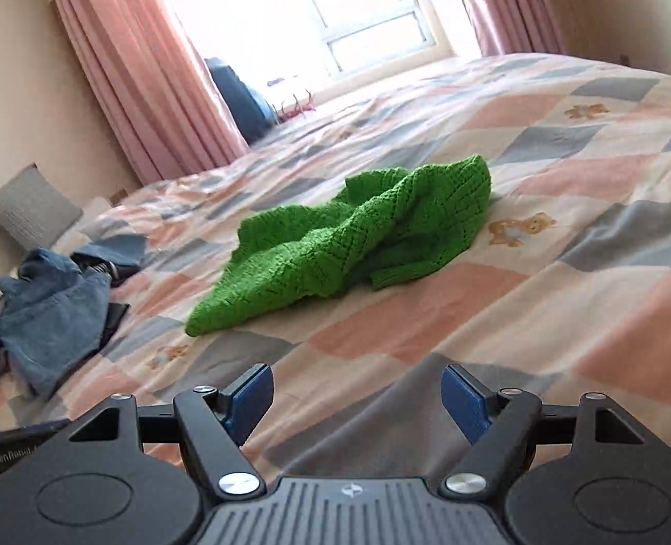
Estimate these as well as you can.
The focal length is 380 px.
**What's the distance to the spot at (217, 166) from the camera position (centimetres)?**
Roughly 214.1cm from the viewpoint.

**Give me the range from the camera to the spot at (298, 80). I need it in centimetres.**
About 246.5cm from the camera.

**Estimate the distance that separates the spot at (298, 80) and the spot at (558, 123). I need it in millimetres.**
Somewhere around 2323mm.

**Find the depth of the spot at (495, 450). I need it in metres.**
It's about 0.064m away.

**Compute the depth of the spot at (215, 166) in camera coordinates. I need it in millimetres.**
About 2144mm from the camera.

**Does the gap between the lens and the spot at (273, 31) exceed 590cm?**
no

